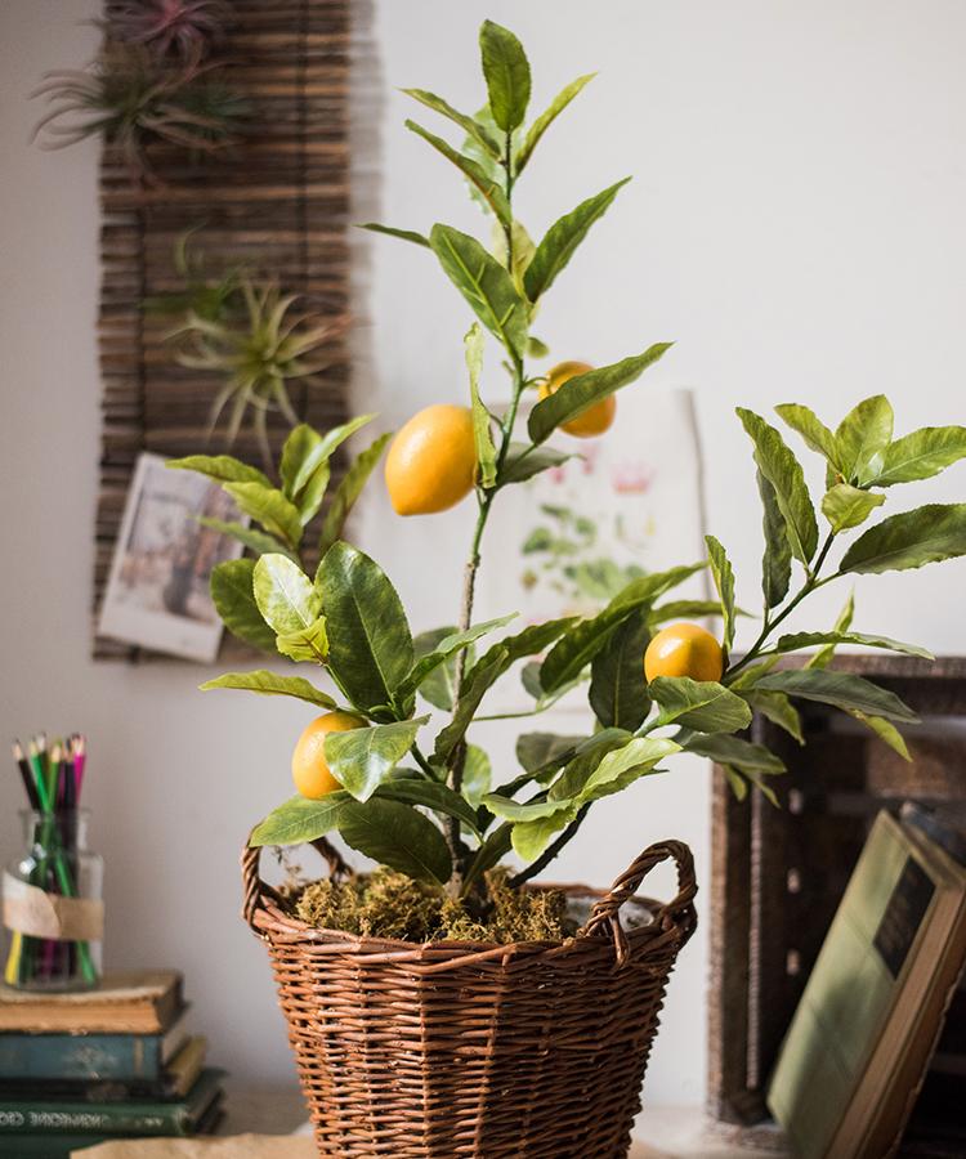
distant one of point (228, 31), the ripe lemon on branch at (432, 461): point (228, 31)
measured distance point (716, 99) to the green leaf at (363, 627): 0.73 m
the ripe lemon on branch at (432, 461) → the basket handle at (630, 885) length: 0.28 m
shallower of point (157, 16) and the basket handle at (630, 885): the basket handle at (630, 885)
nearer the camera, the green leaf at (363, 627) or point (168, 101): the green leaf at (363, 627)
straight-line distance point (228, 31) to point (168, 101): 0.08 m
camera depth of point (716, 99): 1.72 m
